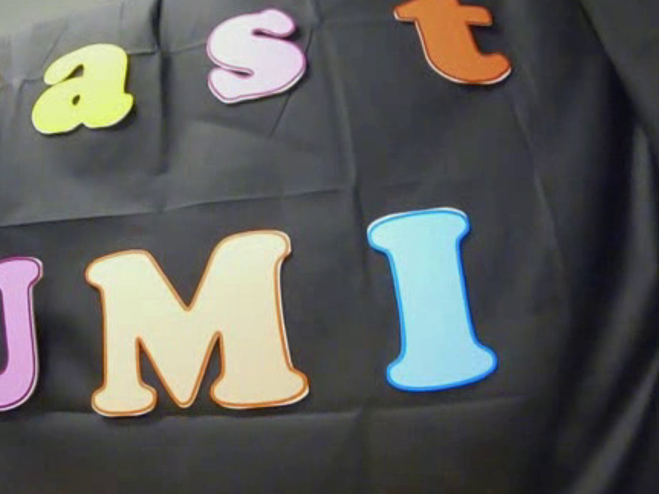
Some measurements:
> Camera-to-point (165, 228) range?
80.3cm.
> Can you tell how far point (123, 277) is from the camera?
77.3cm.
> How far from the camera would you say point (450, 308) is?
73.6cm.
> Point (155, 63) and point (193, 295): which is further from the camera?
Point (155, 63).
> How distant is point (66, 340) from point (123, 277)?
16.1cm.
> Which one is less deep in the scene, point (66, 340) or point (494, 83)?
Point (66, 340).
